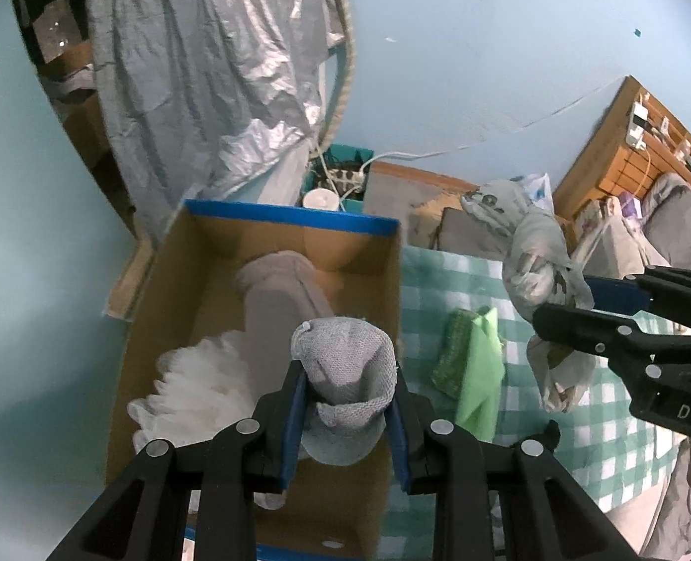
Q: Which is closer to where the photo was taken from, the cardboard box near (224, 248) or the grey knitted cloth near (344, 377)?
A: Between the cardboard box near (224, 248) and the grey knitted cloth near (344, 377), the one that comes first in depth is the grey knitted cloth.
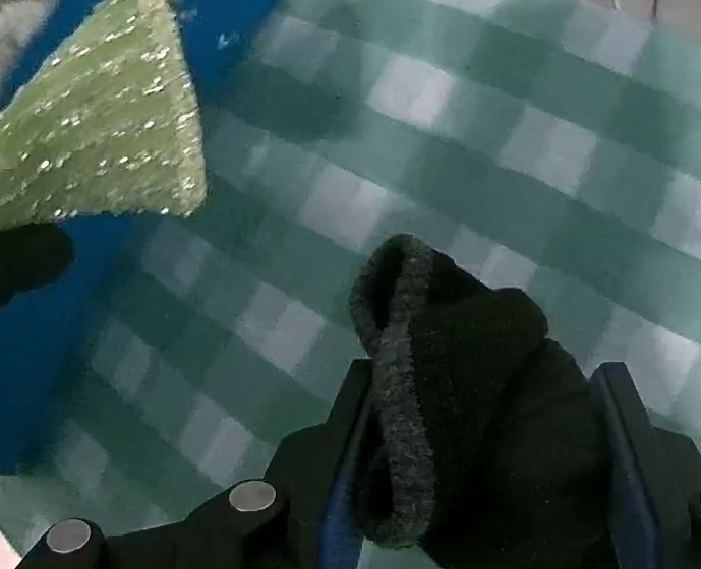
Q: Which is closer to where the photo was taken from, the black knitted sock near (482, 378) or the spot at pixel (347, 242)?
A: Between the black knitted sock near (482, 378) and the spot at pixel (347, 242), the one that comes first in depth is the black knitted sock near (482, 378).
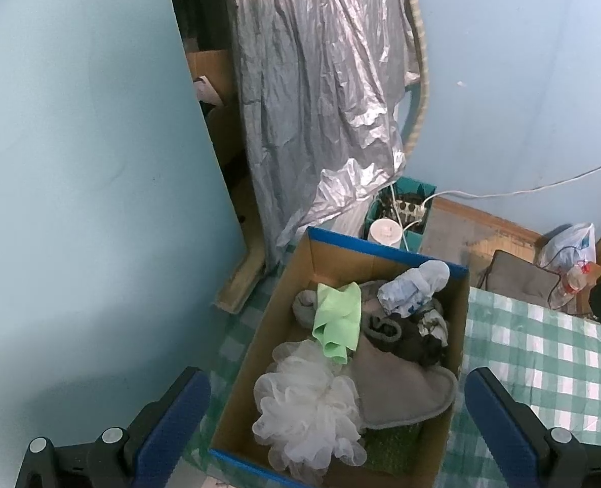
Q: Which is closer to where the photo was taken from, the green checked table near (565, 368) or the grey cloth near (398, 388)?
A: Between the green checked table near (565, 368) and the grey cloth near (398, 388), the one that comes first in depth is the grey cloth.
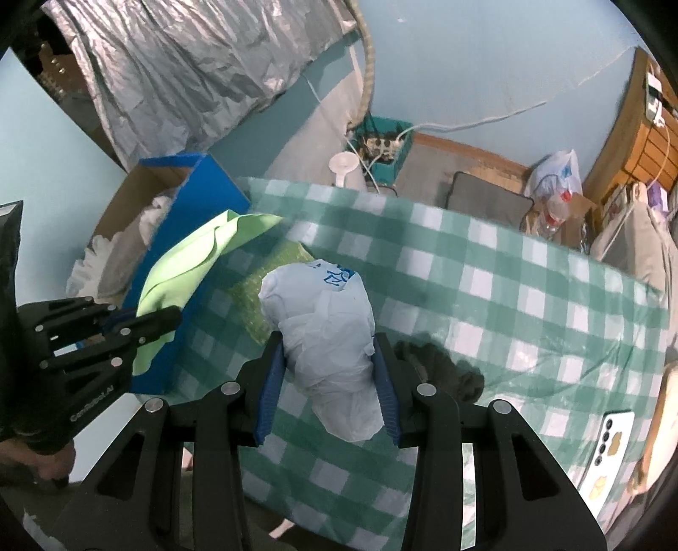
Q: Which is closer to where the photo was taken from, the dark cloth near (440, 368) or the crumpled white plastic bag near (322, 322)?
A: Between the dark cloth near (440, 368) and the crumpled white plastic bag near (322, 322), the one that comes first in depth is the crumpled white plastic bag.
